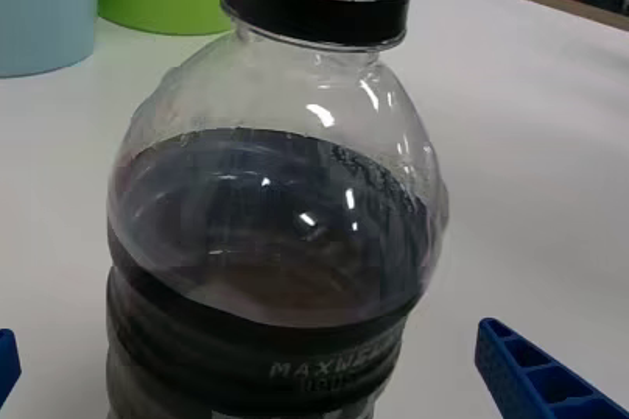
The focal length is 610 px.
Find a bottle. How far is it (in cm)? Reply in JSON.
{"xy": [271, 234], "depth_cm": 10.0}
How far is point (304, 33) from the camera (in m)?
0.095
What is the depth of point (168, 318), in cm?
11.0
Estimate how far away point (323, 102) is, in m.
0.100
